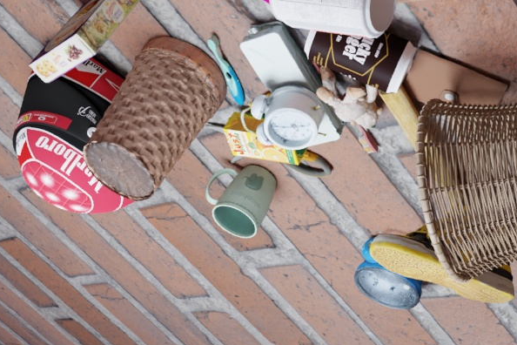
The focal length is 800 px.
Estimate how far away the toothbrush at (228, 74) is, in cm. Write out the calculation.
Edges: (211, 35), (243, 106)
True size across the view ≈ 11.6 cm
Apparent size = sqrt((243 - 211)^2 + (106 - 35)^2) = 78 px
Distance from the camera = focal length * true size / apparent size = 800 * 11.6 / 78 = 119.0 cm
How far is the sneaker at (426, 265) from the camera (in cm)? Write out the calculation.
Edges: (365, 243), (514, 296)
True size across the view ≈ 21.6 cm
Apparent size = sqrt((514 - 365)^2 + (296 - 243)^2) = 158 px
Distance from the camera = focal length * true size / apparent size = 800 * 21.6 / 158 = 109.4 cm
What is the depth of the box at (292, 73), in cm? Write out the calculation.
Edges: (273, 21), (302, 148)
True size across the view ≈ 18.4 cm
Apparent size = sqrt((302 - 273)^2 + (148 - 21)^2) = 130 px
Distance from the camera = focal length * true size / apparent size = 800 * 18.4 / 130 = 113.2 cm
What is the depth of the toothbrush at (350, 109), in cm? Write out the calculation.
Edges: (318, 67), (376, 151)
True size across the view ≈ 14.6 cm
Apparent size = sqrt((376 - 318)^2 + (151 - 67)^2) = 102 px
Distance from the camera = focal length * true size / apparent size = 800 * 14.6 / 102 = 114.5 cm
